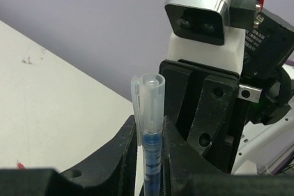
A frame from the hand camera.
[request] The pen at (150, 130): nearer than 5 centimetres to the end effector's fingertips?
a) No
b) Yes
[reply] b
